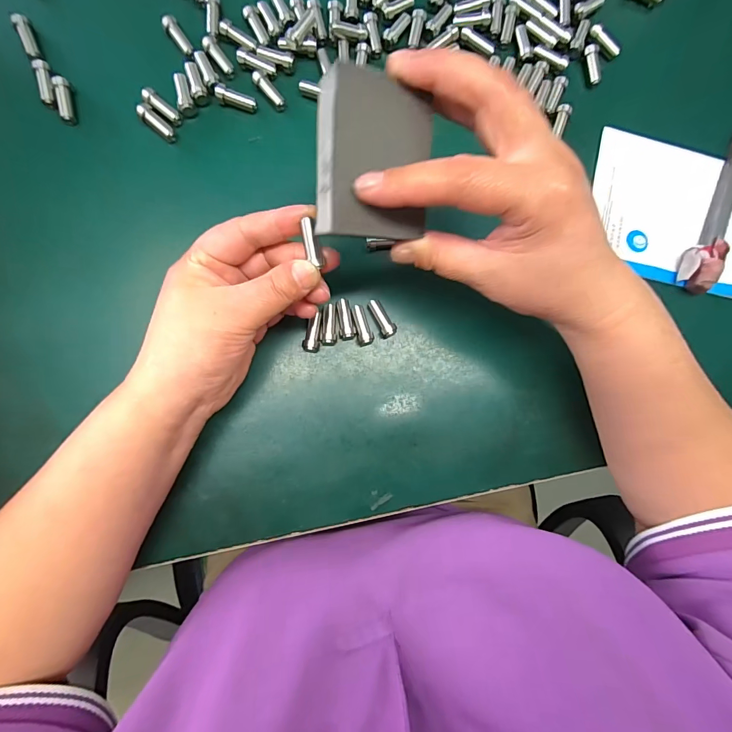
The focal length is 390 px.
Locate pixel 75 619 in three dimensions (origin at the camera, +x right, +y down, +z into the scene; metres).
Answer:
(-0.154, 0.134, 0.209)

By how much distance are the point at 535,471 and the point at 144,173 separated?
339 mm

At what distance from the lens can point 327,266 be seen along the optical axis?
0.714ft

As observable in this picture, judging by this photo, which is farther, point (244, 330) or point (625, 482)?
point (625, 482)

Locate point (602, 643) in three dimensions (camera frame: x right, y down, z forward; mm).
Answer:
(109, 128, 182)

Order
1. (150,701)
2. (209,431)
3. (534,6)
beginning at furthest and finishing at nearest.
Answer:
(534,6), (209,431), (150,701)

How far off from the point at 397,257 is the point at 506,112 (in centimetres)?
7.7

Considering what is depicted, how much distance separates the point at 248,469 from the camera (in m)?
0.258

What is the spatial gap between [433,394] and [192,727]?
20.7cm

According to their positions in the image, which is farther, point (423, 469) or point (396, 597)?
point (423, 469)

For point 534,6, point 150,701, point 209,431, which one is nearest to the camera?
point 150,701

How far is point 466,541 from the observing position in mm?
230

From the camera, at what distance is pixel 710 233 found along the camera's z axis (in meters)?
0.287

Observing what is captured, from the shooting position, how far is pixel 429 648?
7.54 inches

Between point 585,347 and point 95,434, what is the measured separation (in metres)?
0.261

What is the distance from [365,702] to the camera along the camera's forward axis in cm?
17.1

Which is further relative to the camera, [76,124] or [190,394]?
[76,124]

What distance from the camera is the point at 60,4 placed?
0.274m

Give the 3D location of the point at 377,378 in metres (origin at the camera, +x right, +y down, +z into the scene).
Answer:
(0.008, 0.009, 0.270)

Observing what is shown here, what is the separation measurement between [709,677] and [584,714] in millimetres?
56

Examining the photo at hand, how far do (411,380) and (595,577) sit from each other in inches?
5.88

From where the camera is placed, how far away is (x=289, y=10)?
27.5 centimetres

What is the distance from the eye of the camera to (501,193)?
0.161 meters
